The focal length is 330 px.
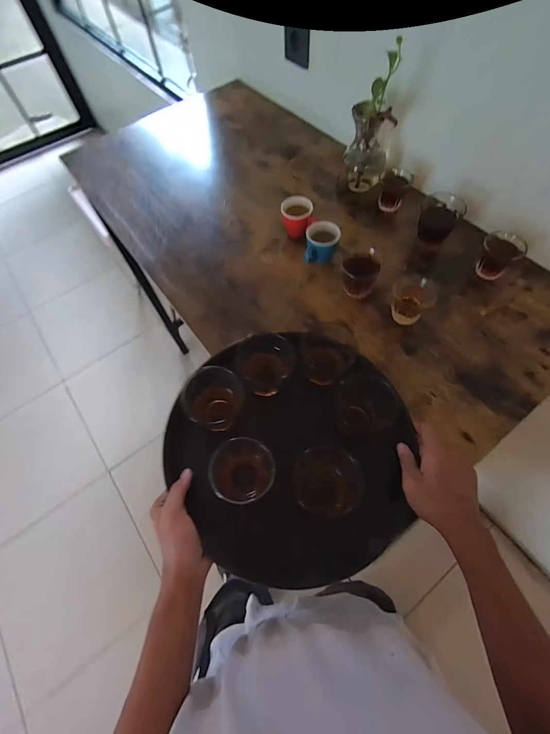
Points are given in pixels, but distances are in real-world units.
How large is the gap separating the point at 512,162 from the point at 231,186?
57.0 cm

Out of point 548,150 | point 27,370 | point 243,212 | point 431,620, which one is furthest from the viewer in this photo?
point 27,370

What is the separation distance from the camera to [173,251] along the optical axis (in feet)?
2.301

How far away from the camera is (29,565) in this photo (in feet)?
4.602

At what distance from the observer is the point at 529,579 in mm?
1256

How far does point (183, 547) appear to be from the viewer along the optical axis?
382mm

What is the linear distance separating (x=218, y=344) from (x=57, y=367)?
5.871ft

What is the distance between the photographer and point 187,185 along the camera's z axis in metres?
0.807

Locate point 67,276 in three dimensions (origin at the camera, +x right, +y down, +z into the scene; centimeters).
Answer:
(-128.4, -56.0, 205.4)

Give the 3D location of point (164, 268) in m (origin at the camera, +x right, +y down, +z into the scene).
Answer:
(-0.222, -0.197, 0.663)

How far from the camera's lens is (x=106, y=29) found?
184.0 centimetres

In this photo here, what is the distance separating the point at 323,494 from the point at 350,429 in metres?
0.096

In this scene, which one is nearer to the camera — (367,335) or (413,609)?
(367,335)

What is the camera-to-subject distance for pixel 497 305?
1.910 feet

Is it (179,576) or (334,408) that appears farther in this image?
(334,408)

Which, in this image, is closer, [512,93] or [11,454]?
[512,93]

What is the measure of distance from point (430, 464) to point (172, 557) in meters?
0.327

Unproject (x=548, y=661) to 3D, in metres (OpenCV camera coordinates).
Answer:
(0.263, 0.283, 0.319)

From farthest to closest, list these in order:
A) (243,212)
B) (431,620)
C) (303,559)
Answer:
(431,620) > (243,212) > (303,559)

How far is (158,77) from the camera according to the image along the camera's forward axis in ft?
5.216

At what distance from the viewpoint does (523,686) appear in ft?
1.056

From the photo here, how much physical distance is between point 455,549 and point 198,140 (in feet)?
4.676

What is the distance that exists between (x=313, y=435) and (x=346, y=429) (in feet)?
0.156
